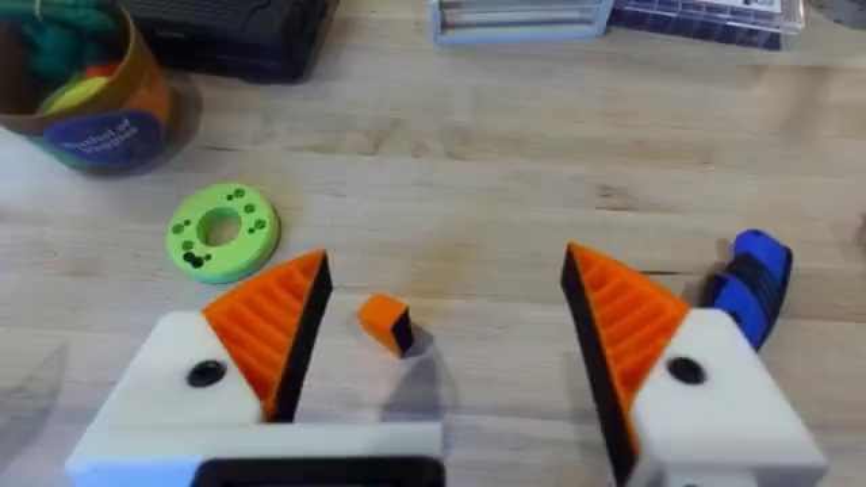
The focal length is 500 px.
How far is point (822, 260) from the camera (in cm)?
42.1
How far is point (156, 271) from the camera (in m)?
0.421
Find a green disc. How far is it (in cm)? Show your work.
Position in the image: (221, 263)
Opposite edges: (171, 259), (273, 208)
Apparent span = √((273 − 171)² + (259 − 208)²) = 114 px
Physical span ≈ 9.0 cm
Distance = focal length × physical span ÷ apparent span = 500 × 9.0 ÷ 114 = 39.5 cm
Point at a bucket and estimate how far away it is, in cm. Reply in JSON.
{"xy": [100, 134], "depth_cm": 40.7}
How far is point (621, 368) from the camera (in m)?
0.122
